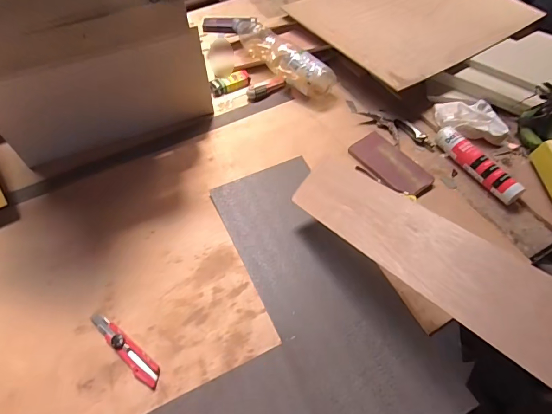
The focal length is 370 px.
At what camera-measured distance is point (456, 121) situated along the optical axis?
2.930 ft

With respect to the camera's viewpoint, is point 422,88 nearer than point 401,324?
No

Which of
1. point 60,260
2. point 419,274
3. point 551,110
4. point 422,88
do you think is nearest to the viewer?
point 419,274

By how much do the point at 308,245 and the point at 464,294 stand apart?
0.31 meters

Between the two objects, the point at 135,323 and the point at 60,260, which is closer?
the point at 135,323

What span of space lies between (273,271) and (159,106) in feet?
1.71

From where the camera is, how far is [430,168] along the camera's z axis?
2.770 ft

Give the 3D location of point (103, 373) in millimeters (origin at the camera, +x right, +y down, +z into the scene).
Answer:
(-290, 279, 619)

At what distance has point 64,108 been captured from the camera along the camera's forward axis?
83.7cm

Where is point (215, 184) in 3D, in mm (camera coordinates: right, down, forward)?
(-138, -52, 840)

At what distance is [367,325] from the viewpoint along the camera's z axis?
2.166 feet

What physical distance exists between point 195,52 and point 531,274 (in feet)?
2.35

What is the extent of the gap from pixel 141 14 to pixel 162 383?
2.156 feet

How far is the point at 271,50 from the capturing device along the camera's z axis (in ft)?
3.35

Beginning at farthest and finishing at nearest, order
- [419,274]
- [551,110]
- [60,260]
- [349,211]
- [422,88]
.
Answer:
1. [422,88]
2. [551,110]
3. [60,260]
4. [349,211]
5. [419,274]

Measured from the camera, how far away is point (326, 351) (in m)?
0.64

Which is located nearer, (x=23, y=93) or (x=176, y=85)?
(x=23, y=93)

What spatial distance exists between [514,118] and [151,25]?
0.85 metres

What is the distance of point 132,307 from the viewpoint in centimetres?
68.3

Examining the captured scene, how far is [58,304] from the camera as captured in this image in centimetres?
68.8

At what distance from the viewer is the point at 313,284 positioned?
0.70 m

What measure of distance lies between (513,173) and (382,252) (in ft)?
1.59

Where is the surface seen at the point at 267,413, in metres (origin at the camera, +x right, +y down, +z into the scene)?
(-0.014, 0.329, 0.588)
